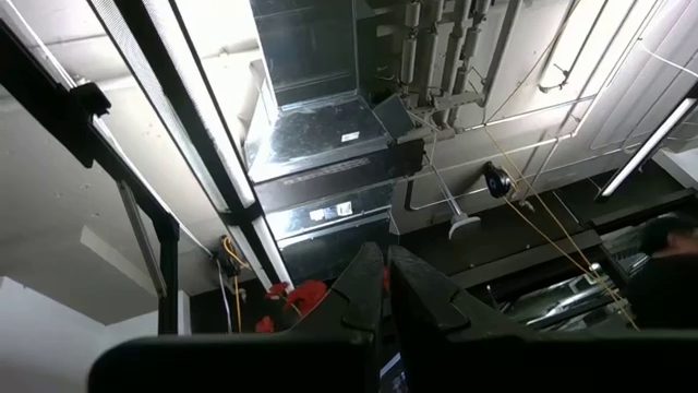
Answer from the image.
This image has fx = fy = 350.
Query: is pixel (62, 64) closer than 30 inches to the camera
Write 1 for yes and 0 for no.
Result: 0
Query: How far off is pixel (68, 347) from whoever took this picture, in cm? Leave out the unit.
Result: 295.8
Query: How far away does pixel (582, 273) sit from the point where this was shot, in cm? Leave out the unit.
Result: 400.1
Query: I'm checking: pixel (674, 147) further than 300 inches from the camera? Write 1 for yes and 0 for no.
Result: 0
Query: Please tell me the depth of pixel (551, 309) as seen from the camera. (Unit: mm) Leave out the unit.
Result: 4236
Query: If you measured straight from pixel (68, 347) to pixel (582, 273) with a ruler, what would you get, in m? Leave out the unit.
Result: 5.150
